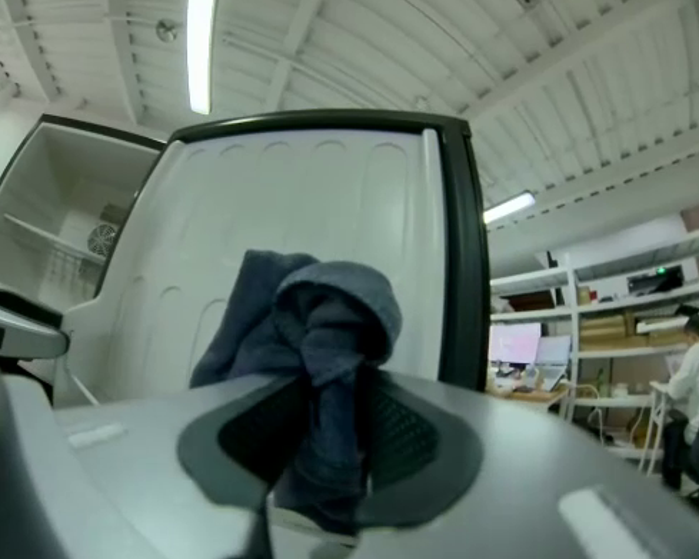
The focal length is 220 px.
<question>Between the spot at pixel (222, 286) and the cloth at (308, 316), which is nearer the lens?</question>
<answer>Closer: the cloth at (308, 316)</answer>
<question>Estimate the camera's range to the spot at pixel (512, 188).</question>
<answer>218.5 cm from the camera.</answer>
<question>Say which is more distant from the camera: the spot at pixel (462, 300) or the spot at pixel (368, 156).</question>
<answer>the spot at pixel (368, 156)</answer>
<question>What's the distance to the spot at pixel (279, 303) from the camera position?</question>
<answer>That's 9.8 cm.</answer>
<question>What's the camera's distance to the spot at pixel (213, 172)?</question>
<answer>About 20.6 cm.</answer>
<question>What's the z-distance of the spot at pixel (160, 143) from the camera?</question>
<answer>Its depth is about 25.4 cm.</answer>
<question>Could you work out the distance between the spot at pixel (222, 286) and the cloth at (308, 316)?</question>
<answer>Somewhere around 11.7 cm.</answer>
